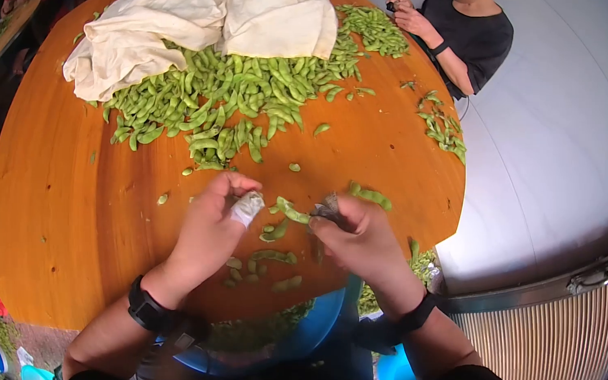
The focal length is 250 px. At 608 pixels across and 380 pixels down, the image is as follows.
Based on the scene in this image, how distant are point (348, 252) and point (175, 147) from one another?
284mm

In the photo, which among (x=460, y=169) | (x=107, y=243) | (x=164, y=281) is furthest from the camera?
(x=460, y=169)

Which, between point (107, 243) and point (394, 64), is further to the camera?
point (394, 64)

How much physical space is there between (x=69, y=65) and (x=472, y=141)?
1430mm

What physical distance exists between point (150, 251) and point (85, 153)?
8.17 inches

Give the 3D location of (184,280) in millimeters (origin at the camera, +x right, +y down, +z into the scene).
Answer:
(-113, 90, 211)

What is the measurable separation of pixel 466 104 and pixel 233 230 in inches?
44.05

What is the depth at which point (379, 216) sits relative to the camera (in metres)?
0.25

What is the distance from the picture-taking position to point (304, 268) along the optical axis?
315mm

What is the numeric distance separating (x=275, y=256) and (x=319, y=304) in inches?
9.67

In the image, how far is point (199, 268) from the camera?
218 mm

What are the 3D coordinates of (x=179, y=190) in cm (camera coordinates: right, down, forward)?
(-17.0, 0.3, 31.5)

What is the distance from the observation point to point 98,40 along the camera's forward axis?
0.842ft

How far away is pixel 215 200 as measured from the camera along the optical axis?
9.37 inches

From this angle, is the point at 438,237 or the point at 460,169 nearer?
the point at 438,237

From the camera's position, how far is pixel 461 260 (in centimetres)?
106.2

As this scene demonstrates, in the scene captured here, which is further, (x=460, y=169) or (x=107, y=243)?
(x=460, y=169)

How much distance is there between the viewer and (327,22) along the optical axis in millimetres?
369

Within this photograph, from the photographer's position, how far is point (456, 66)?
64.2 centimetres

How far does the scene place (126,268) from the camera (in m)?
0.25

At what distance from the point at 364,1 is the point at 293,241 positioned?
2.741ft

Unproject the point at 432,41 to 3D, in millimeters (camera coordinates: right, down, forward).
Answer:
(428, -467, 628)

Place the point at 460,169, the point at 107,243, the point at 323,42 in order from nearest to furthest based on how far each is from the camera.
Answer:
the point at 107,243 < the point at 323,42 < the point at 460,169
